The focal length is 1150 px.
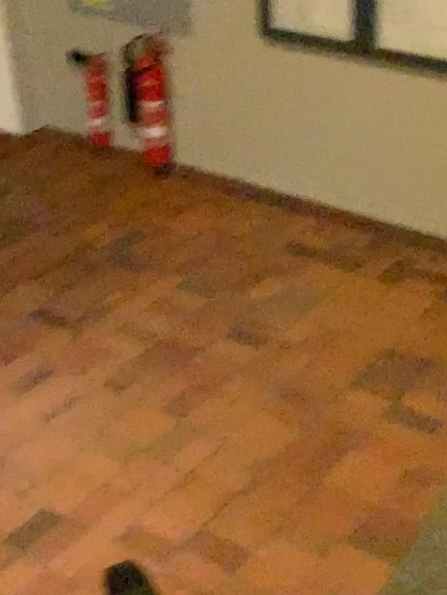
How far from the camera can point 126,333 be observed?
469 cm

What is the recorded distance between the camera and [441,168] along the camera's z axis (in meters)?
4.95

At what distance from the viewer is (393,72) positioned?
16.0 ft

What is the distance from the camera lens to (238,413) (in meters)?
4.21

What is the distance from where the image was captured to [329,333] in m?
4.59

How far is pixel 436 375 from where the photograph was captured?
4.32 meters

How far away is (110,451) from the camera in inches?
160

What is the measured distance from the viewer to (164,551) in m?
3.64
